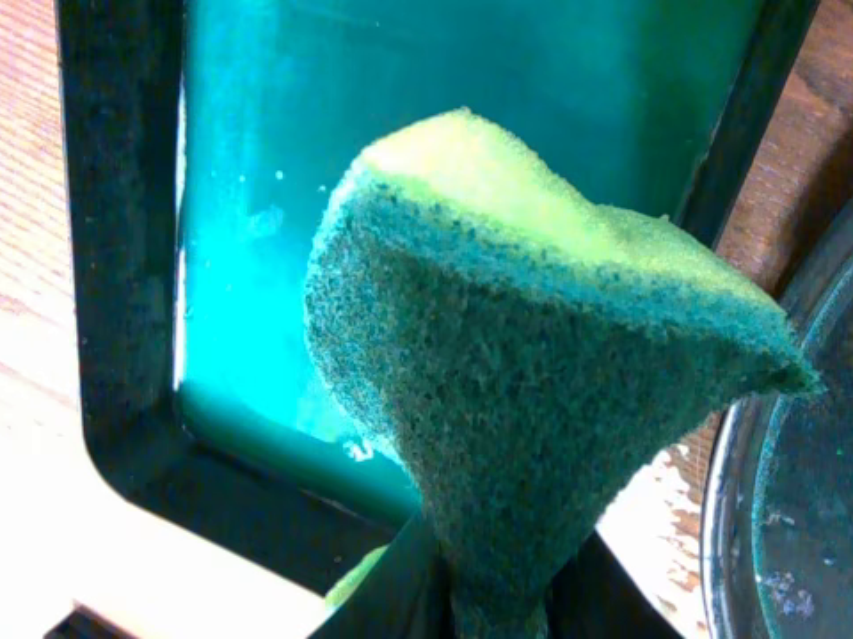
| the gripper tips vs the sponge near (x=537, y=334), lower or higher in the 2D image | lower |
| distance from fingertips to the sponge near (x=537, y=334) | 4.6cm |
